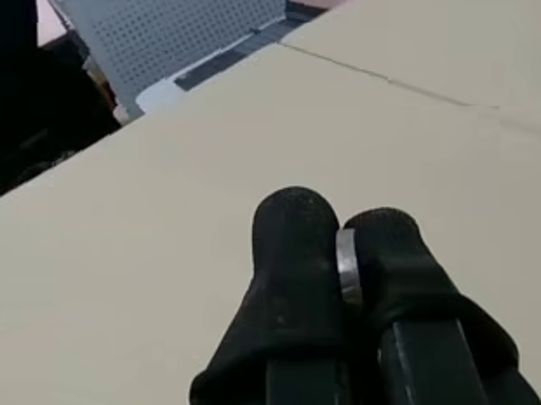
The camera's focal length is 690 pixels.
Who's closer to the camera, the surface at column 340, row 103 or the surface at column 454, row 296?
[A] the surface at column 340, row 103
[B] the surface at column 454, row 296
Answer:
[B] the surface at column 454, row 296
Who's closer to the camera, the surface at column 428, row 84 or the surface at column 494, row 395?
[A] the surface at column 428, row 84
[B] the surface at column 494, row 395
Answer:
[B] the surface at column 494, row 395
Who's closer to the camera, the surface at column 520, row 141 or the surface at column 414, row 315?
[A] the surface at column 414, row 315
[B] the surface at column 520, row 141
Answer:
[A] the surface at column 414, row 315
distance from camera to the surface at column 289, row 292?
[A] 4.9 centimetres
[B] 7.5 centimetres
Answer:
[B] 7.5 centimetres
Now find how far the surface at column 289, row 292 is from the surface at column 340, row 103.
[A] 45.0 centimetres
[B] 11.7 centimetres
[C] 22.9 centimetres
Answer:
[A] 45.0 centimetres
